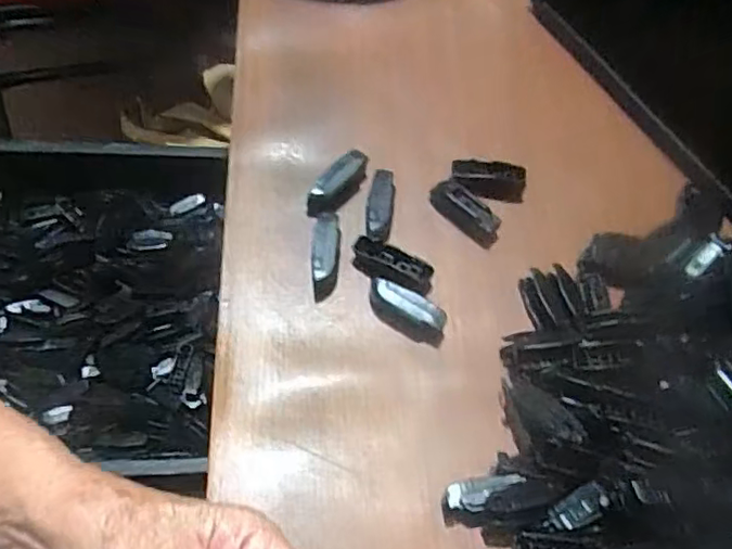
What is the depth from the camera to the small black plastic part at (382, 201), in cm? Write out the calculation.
Opposite edges: (383, 169), (376, 241)
Real size parallel to the image plane ≈ 5.0 cm
Size in the image = √((383 - 376)² + (241 - 169)²) = 72 px
Focal length ≈ 650 px
Distance = focal length × real size / size in the image = 650 × 5.0 / 72 = 45.1 cm
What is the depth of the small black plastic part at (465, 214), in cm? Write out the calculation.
Opposite edges: (433, 186), (497, 239)
Real size parallel to the image plane ≈ 5.9 cm
Size in the image = √((497 - 433)² + (239 - 186)²) = 83 px
Distance = focal length × real size / size in the image = 650 × 5.9 / 83 = 46.2 cm
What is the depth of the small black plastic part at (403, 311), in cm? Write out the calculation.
Opposite edges: (369, 291), (445, 330)
Real size parallel to the image plane ≈ 5.6 cm
Size in the image = √((445 - 369)² + (330 - 291)²) = 85 px
Distance = focal length × real size / size in the image = 650 × 5.6 / 85 = 42.8 cm
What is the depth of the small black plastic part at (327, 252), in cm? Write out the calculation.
Opposite edges: (326, 213), (323, 301)
Real size parallel to the image plane ≈ 5.8 cm
Size in the image = √((326 - 323)² + (301 - 213)²) = 88 px
Distance = focal length × real size / size in the image = 650 × 5.8 / 88 = 42.8 cm
